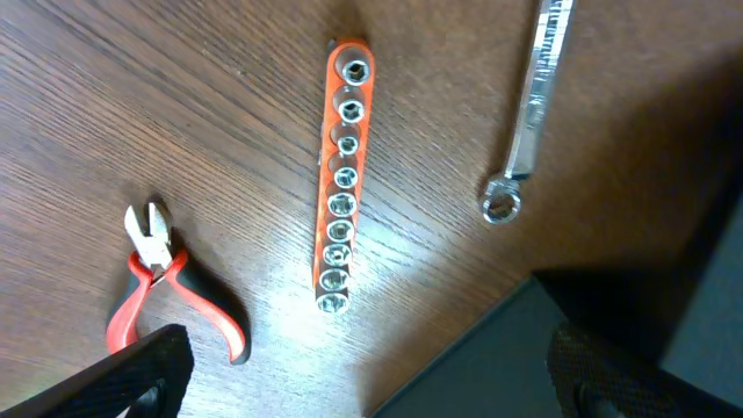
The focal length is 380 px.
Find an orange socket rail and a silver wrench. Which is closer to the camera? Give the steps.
Orange socket rail: at (350, 77), depth: about 12.2 cm
Silver wrench: at (499, 201), depth: about 17.5 cm
Depths: 12.2 < 17.5
Closer to the camera: orange socket rail
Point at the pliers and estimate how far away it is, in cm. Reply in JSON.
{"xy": [148, 232], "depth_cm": 15.7}
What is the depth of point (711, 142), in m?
0.184
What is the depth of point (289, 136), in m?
0.151
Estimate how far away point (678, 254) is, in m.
0.231
